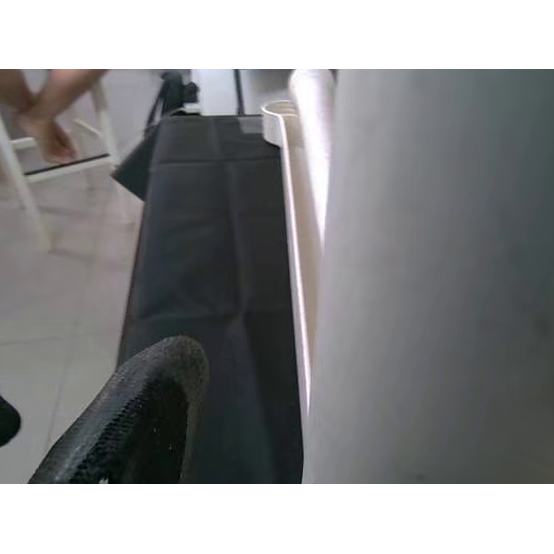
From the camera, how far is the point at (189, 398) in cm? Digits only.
8.1
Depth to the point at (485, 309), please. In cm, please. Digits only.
4.6
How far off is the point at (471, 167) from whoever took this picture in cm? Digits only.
4.0
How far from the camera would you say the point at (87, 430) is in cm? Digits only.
6.8
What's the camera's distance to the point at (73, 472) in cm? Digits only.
6.1
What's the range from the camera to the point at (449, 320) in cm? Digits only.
4.7
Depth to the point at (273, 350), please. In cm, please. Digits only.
24.7
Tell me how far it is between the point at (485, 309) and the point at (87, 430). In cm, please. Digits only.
6.0
